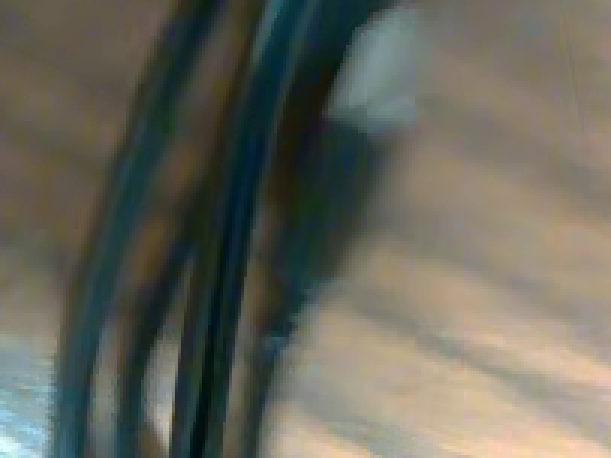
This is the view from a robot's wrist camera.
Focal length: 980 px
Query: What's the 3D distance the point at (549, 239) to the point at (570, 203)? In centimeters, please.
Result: Looks like 0.6 cm.
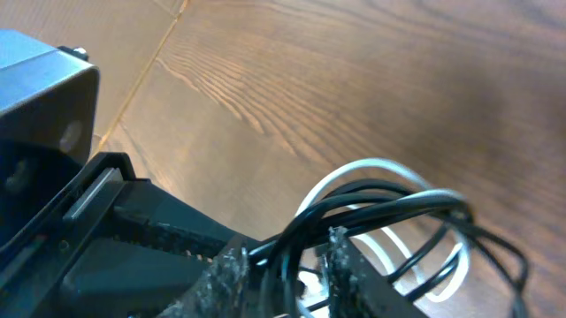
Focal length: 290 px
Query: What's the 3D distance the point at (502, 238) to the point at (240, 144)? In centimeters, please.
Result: Looks like 33.7 cm.
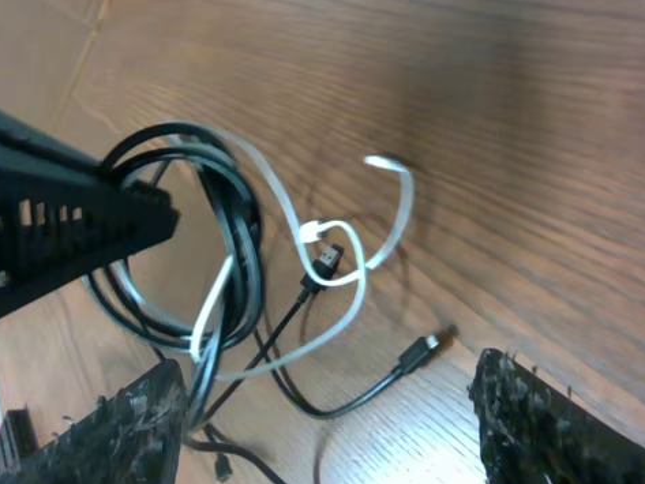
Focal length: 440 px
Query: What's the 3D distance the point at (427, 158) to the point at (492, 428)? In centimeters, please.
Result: Looks like 21.4 cm.
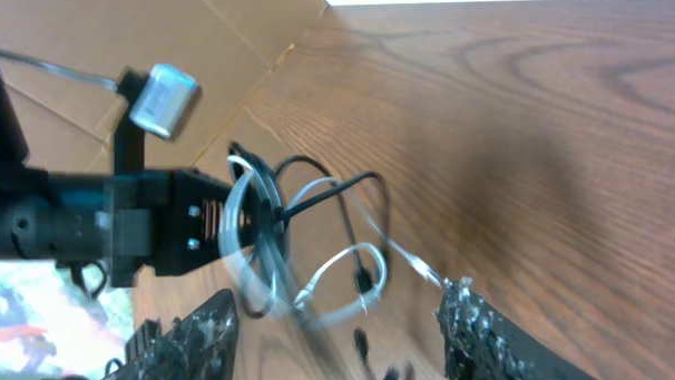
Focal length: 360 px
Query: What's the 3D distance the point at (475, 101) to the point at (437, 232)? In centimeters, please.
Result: Looks like 17.8 cm.
